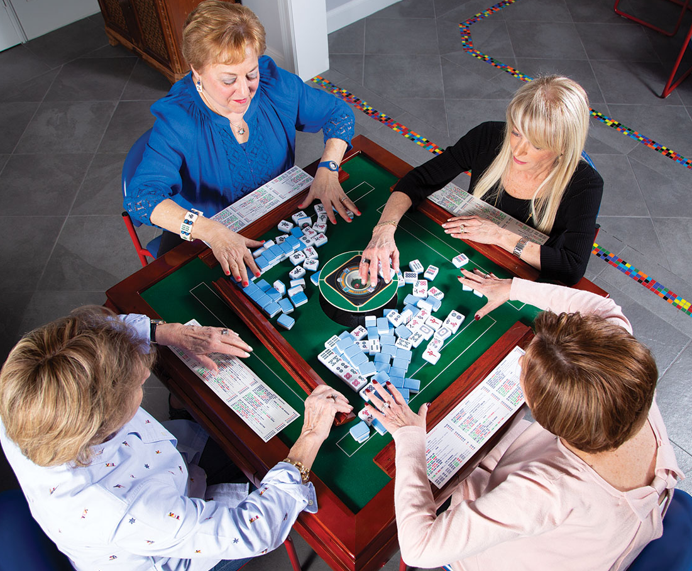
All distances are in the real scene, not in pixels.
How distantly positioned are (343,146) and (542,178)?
3.03ft

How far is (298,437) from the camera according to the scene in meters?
1.66

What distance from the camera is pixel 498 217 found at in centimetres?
232

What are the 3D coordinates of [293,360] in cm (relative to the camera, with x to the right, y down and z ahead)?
(-18, 26, 182)

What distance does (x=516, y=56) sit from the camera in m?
5.18

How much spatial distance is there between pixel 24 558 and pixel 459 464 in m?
1.26

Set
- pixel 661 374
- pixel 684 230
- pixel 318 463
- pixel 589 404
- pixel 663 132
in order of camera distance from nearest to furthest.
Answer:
pixel 589 404
pixel 318 463
pixel 661 374
pixel 684 230
pixel 663 132

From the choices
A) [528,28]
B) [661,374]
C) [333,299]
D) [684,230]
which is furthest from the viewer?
[528,28]

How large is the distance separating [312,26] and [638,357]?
13.8 ft

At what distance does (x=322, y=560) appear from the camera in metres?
2.40

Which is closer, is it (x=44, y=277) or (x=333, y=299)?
(x=333, y=299)

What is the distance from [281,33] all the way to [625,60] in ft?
10.8

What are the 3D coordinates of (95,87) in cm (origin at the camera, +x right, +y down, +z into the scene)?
(-232, -184, 491)

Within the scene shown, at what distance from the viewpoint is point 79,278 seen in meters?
3.47

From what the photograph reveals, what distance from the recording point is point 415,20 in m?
5.63

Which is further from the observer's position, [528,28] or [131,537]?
[528,28]

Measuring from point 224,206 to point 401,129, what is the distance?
2.22 metres

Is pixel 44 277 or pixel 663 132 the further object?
pixel 663 132

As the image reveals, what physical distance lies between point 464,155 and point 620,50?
3852 mm

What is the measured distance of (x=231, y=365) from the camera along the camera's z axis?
1851 millimetres

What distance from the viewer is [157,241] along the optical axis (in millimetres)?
2762

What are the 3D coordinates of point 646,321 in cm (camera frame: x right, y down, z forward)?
(184, 22, 323)

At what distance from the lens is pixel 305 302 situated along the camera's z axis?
2.03 metres
